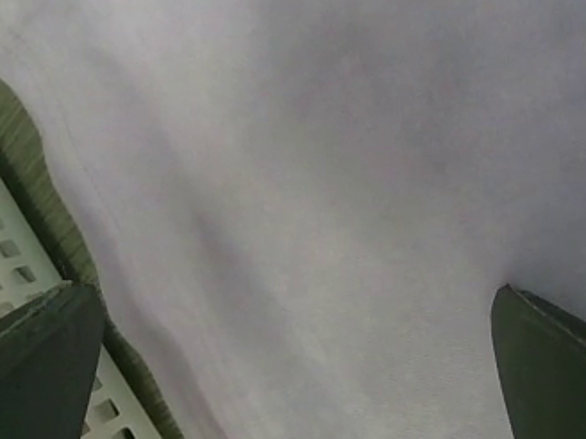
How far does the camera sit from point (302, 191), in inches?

Approx. 7.1in

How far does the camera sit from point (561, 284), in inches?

Approx. 5.7in

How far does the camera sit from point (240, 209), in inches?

Approx. 7.7in

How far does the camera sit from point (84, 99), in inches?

Approx. 8.8in

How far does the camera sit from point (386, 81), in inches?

Approx. 6.2in

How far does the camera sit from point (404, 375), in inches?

Approx. 6.9in

